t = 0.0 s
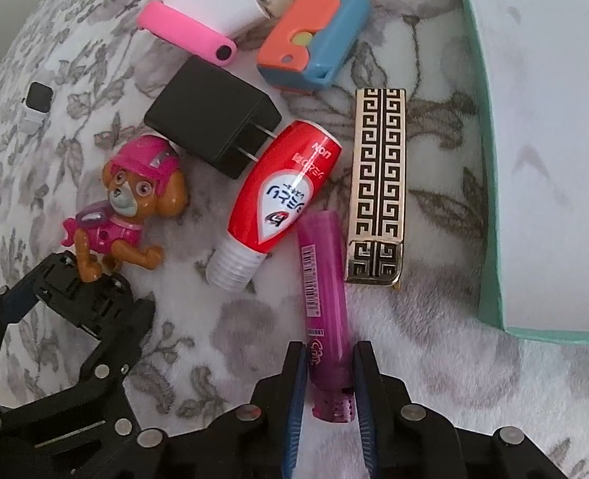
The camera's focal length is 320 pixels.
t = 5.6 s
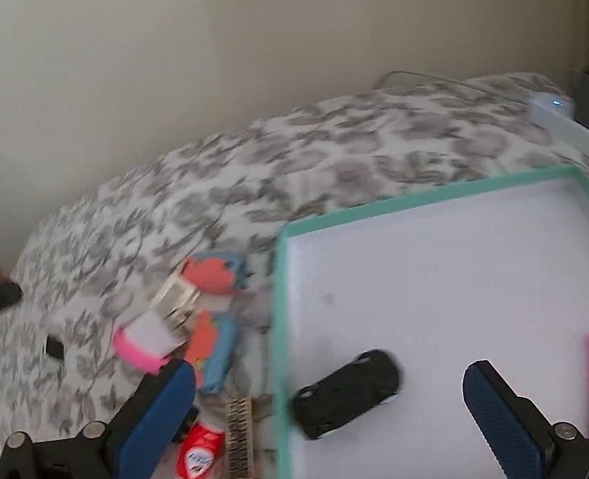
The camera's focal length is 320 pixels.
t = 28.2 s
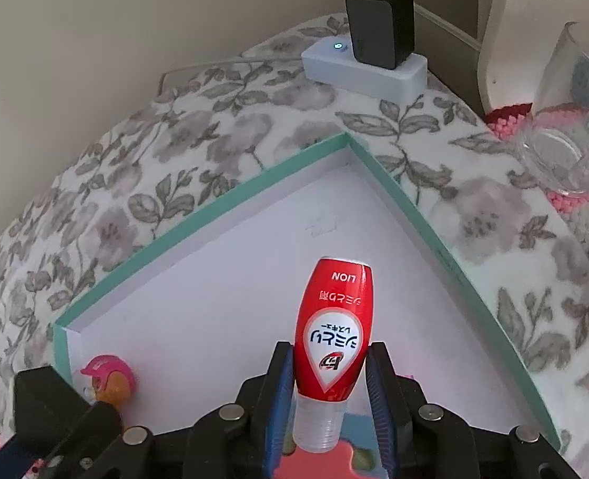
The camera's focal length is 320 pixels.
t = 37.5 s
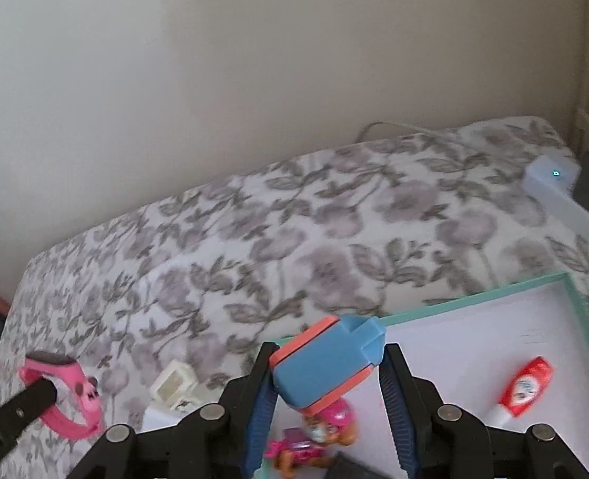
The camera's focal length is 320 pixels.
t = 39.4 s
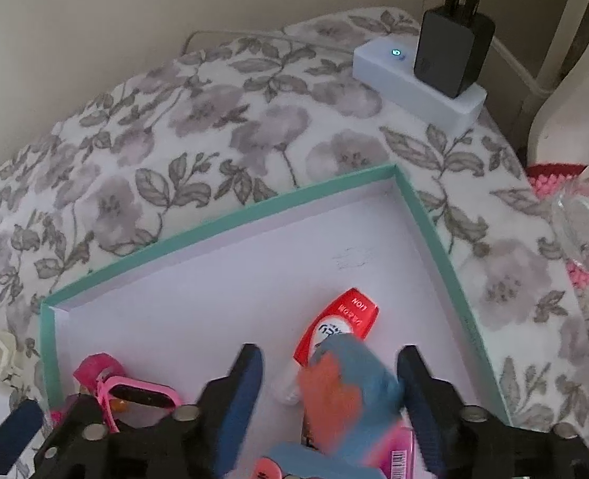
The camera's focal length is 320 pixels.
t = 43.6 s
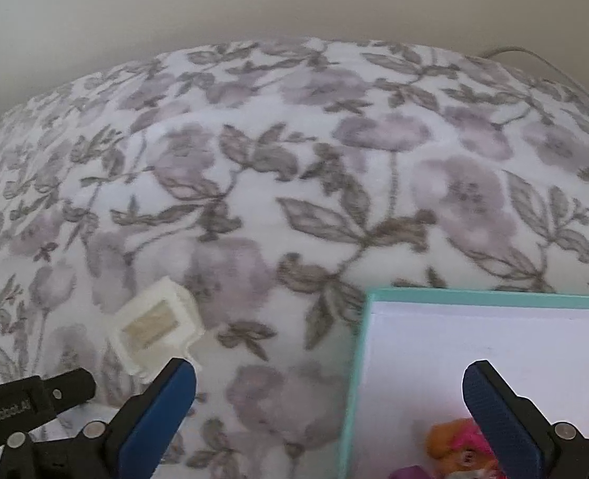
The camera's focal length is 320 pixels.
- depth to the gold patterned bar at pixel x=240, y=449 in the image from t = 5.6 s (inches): 7.5
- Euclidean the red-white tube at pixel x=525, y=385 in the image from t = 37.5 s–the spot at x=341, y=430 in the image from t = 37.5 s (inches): 5.8
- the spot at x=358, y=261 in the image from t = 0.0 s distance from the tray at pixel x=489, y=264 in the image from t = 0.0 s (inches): 1.8
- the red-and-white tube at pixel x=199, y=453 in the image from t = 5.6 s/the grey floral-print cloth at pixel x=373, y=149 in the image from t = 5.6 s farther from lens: grey floral-print cloth
